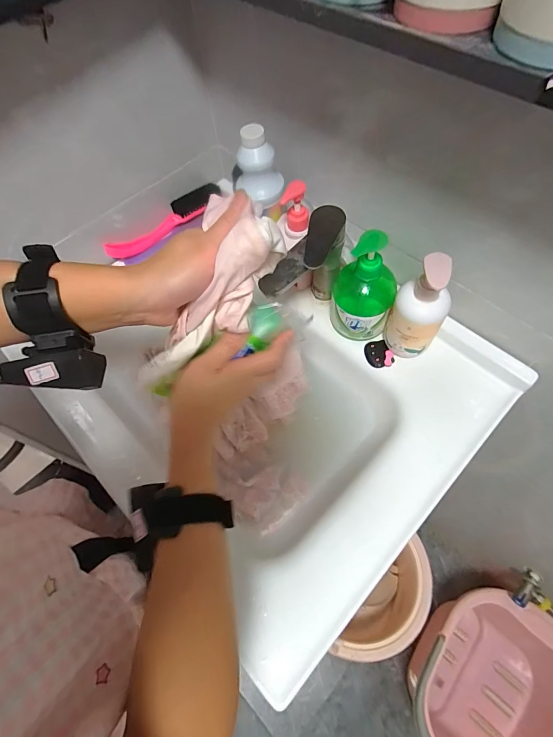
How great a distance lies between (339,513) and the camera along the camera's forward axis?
0.426 metres

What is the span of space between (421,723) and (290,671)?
761 mm

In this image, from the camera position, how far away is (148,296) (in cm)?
26.7

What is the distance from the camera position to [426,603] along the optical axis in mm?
863

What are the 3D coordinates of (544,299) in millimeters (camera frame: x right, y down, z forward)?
(313, -81, 427)

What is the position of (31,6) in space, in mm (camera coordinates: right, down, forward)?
(-238, -351, 355)

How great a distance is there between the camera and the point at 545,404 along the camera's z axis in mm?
485

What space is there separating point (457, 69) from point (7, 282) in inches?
13.36

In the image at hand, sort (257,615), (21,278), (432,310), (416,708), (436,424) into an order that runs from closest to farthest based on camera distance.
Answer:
1. (21,278)
2. (257,615)
3. (432,310)
4. (436,424)
5. (416,708)

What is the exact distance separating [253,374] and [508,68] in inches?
10.93

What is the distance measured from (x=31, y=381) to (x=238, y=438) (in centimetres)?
28.3

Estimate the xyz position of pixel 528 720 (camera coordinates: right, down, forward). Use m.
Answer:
(0.625, 0.874, 0.909)

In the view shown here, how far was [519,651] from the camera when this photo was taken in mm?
1003

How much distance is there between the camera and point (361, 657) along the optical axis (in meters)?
0.806

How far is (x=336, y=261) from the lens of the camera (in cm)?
48.6

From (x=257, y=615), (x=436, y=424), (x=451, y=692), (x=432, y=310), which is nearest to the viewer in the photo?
(x=257, y=615)

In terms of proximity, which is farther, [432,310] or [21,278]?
[432,310]

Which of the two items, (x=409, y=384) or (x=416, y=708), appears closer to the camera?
(x=409, y=384)

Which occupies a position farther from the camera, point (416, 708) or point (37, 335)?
point (416, 708)

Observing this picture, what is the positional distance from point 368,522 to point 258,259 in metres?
0.314

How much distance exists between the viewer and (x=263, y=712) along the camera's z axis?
0.922 m

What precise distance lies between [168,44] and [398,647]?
45.73 inches

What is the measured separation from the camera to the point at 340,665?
0.992 metres
